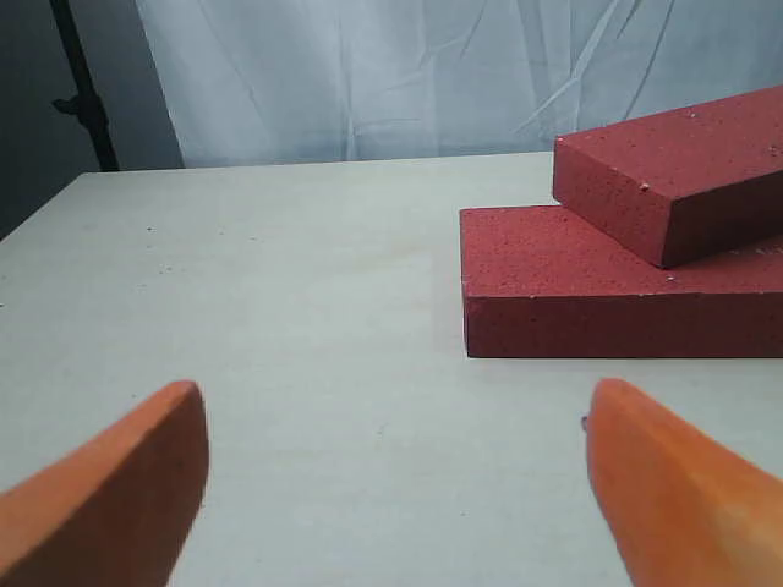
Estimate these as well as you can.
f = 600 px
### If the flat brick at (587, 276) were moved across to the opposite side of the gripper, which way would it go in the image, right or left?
left

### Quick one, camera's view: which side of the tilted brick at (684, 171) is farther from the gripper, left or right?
right

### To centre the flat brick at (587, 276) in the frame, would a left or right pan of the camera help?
right

